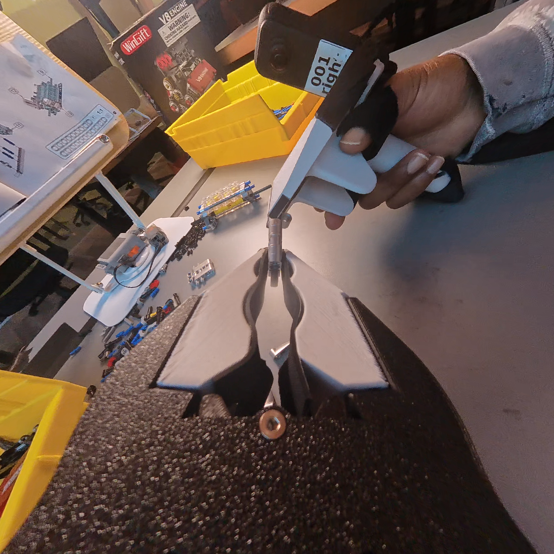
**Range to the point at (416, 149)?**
roughly 172 millimeters

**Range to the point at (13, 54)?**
roughly 289 millimeters

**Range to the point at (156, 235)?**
roughly 403 millimeters

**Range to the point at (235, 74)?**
roughly 531 millimeters

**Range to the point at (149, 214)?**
roughly 562 millimeters

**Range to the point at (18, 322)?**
roughly 2454 millimeters

